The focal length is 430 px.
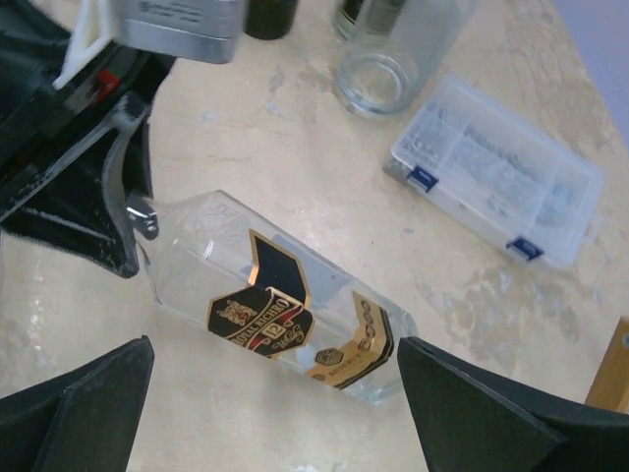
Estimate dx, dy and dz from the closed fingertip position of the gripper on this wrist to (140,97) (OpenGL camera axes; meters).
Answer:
(-0.057, 0.094, -0.023)

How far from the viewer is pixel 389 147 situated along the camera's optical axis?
1.557 ft

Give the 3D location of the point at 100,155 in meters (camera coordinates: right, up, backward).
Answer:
(-0.091, 0.034, -0.175)

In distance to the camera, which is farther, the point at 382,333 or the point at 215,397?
the point at 215,397

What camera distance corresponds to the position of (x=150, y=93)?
208 mm

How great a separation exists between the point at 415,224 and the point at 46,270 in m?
0.34

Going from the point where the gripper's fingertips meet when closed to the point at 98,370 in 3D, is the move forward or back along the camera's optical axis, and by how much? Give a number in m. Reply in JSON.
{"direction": "back", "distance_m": 0.046}

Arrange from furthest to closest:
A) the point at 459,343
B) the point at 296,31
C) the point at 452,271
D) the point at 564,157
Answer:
the point at 296,31
the point at 564,157
the point at 452,271
the point at 459,343

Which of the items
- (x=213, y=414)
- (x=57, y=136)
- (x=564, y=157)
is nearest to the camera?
(x=57, y=136)

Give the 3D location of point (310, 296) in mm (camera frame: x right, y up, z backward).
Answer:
(-3, -36, -256)

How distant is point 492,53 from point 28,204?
58.4cm

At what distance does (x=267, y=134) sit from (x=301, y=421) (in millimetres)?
276

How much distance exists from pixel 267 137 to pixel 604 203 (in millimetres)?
401

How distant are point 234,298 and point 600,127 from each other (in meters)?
0.56

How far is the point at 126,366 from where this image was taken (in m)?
0.11

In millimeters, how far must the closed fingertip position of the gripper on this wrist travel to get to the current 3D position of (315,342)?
127

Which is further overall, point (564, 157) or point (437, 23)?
point (564, 157)

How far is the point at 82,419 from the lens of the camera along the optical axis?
0.288 feet

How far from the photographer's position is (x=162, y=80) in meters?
0.21

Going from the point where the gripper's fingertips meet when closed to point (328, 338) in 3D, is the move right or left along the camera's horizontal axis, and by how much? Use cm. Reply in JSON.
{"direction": "right", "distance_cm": 2.2}

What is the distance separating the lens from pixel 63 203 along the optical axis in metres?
0.20

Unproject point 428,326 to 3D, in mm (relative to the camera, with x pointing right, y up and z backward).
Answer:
(104, -84, -400)

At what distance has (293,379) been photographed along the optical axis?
35.1cm

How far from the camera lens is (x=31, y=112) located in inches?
6.14

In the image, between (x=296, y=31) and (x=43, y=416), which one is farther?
(x=296, y=31)

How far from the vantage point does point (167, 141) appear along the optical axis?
40.9 centimetres

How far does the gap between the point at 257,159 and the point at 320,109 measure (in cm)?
10.0
